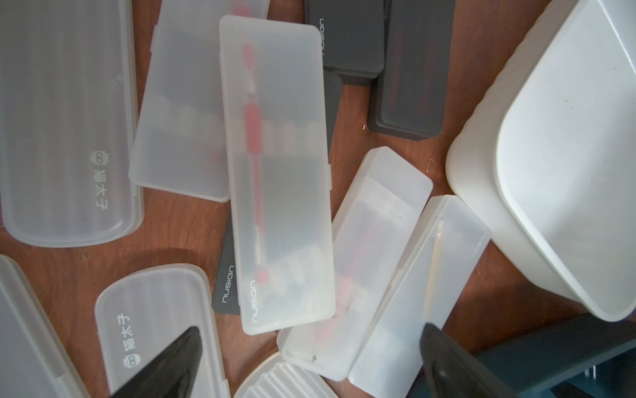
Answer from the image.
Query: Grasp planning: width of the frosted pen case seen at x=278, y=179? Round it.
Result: 3 in, roughly.
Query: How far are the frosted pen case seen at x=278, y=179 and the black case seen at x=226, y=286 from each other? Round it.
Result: Somewhere around 3 in.
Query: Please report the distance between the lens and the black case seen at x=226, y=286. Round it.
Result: Roughly 7 in from the viewpoint.
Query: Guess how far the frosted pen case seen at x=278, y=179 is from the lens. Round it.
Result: It's roughly 6 in from the lens.
